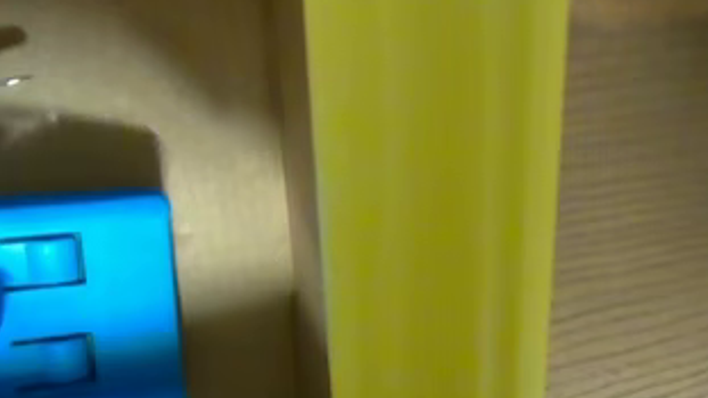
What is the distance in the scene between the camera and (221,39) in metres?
0.184

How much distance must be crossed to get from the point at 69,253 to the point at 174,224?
0.089ft

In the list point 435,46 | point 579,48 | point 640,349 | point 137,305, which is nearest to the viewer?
point 435,46

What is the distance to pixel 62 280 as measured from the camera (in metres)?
0.163

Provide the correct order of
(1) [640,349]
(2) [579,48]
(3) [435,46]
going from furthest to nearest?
(1) [640,349] → (2) [579,48] → (3) [435,46]

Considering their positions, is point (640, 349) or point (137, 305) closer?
point (137, 305)

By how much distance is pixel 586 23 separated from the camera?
22.1cm

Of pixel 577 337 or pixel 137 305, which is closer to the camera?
pixel 137 305

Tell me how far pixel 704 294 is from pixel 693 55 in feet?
0.270

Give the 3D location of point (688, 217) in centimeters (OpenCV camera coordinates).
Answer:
(11.4, 0.6, 24.2)

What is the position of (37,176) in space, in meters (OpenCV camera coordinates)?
(-0.070, -0.005, 0.172)

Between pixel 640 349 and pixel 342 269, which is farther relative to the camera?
pixel 640 349

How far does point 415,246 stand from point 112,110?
14.2 cm

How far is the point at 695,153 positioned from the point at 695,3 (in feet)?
0.157

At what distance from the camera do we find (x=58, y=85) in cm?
17.2

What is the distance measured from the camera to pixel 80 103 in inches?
6.83

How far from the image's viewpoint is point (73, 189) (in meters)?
0.175

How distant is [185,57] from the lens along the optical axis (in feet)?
0.594

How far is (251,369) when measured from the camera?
193 millimetres

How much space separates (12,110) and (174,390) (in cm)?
7.1

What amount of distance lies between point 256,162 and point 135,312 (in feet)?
0.155

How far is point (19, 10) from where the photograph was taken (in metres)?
0.168

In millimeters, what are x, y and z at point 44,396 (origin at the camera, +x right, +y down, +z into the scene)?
(-67, 43, 163)
